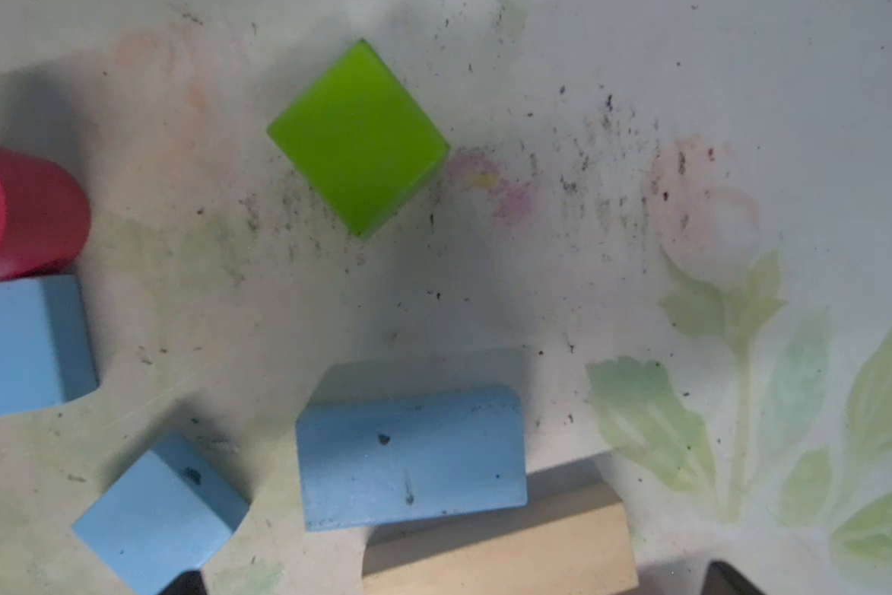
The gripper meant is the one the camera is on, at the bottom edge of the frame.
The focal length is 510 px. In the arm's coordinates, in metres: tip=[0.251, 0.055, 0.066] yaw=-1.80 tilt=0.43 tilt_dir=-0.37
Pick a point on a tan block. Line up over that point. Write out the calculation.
Tan block: pixel (497, 567)
Where the gripper would land: (436, 488)
Gap right in the image ≈ 0.017 m
Gap up in the image ≈ -0.022 m
Image right, in the arm's axes = (cos(yaw), sin(yaw)) = (cos(-1.80), sin(-1.80)) = (-0.227, -0.974)
Image up, in the arm's axes = (-sin(yaw), cos(yaw)) = (0.974, -0.227)
Move = gap right · image right + gap up · image up = 0.017 · (-0.227, -0.974) + (-0.022) · (0.974, -0.227) = (-0.025, -0.012) m
New position = tip + move = (0.251, 0.055) + (-0.025, -0.012) = (0.226, 0.043) m
Length of the move = √((-0.025)² + (-0.012)²) = 0.028 m
Lined up already (within 0.02 m)? 0.028 ≥ 0.02, so no
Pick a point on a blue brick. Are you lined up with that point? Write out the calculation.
Blue brick: pixel (411, 459)
Where the gripper would land: (436, 488)
Gap right in the image ≈ -0.007 m
Gap up in the image ≈ 0.008 m
Image right, in the arm's axes = (cos(yaw), sin(yaw)) = (cos(-1.80), sin(-1.80)) = (-0.227, -0.974)
Image up, in the arm's axes = (-sin(yaw), cos(yaw)) = (0.974, -0.227)
Move = gap right · image right + gap up · image up = -0.007 · (-0.227, -0.974) + 0.008 · (0.974, -0.227) = (0.009, 0.005) m
New position = tip + move = (0.251, 0.055) + (0.009, 0.005) = (0.260, 0.060) m
Length of the move = √(0.009² + 0.005²) = 0.010 m
Lined up (within 0.02 m)? 0.010 < 0.02, so yes
